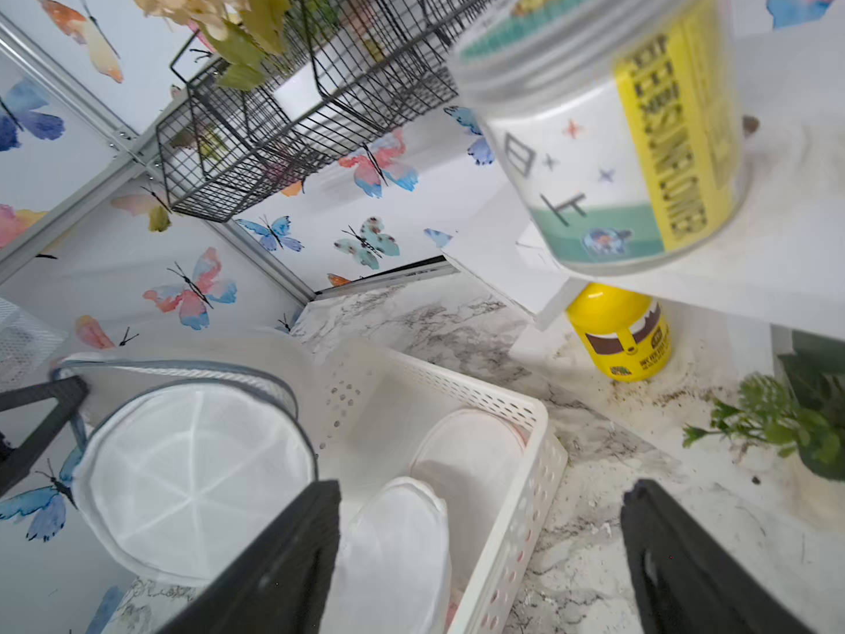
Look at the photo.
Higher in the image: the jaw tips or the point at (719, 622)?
the jaw tips
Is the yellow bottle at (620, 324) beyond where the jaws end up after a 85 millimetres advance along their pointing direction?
yes
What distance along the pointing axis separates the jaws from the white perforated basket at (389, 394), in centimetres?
34.2 centimetres
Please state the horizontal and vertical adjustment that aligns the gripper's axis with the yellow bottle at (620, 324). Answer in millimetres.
right: 110 millimetres and down: 67 millimetres
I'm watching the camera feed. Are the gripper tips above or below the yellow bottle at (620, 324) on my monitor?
below
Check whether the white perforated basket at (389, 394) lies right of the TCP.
no
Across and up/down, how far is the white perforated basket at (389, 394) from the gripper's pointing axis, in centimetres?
left: 11.3 centimetres and down: 26.8 centimetres
